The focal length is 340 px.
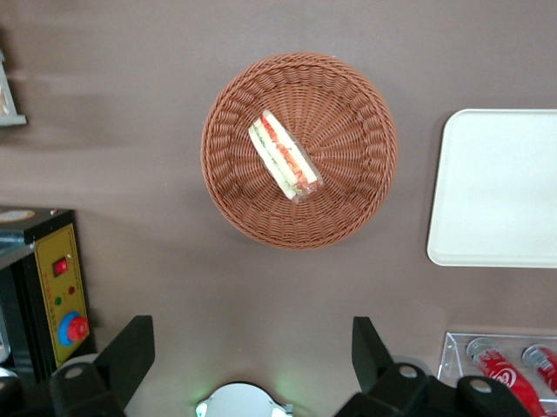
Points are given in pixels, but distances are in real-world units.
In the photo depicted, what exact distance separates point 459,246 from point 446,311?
0.435ft

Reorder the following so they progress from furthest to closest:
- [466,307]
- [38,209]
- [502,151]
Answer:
1. [466,307]
2. [38,209]
3. [502,151]

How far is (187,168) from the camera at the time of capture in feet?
1.875

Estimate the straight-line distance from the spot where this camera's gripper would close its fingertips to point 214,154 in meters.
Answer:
0.394

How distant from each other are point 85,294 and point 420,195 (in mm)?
648

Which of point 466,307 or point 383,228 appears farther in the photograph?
point 466,307

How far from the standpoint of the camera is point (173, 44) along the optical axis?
0.516m

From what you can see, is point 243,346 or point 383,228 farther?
point 243,346

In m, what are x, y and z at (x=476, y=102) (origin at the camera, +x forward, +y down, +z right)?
(0.522, -0.172, 0.304)

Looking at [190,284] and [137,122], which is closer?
[137,122]

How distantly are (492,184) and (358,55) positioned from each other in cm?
30.6

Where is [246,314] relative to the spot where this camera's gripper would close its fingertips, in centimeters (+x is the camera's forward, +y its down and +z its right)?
(48.6, 14.2, -5.4)

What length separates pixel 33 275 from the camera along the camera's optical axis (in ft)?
1.652

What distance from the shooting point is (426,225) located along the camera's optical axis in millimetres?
583

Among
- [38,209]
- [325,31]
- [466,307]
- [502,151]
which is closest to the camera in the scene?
[325,31]

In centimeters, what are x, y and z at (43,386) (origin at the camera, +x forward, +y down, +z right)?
(10.6, 5.4, -7.5)

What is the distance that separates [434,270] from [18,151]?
0.757m

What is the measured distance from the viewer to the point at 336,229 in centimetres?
54.7

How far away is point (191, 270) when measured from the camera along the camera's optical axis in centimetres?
62.7

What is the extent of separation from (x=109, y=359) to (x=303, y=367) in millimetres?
633

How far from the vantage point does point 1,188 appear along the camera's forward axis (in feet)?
1.951

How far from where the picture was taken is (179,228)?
604 millimetres

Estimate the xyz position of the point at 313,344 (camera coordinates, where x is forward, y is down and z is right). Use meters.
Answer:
(0.663, 0.259, 0.065)

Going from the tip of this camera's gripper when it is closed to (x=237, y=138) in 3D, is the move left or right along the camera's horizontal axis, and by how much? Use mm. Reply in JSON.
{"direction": "left", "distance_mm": 58}

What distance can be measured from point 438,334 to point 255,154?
19.15 inches

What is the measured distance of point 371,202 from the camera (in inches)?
20.62

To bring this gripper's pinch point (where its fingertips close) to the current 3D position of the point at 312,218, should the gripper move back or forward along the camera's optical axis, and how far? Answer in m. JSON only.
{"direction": "forward", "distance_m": 0.408}
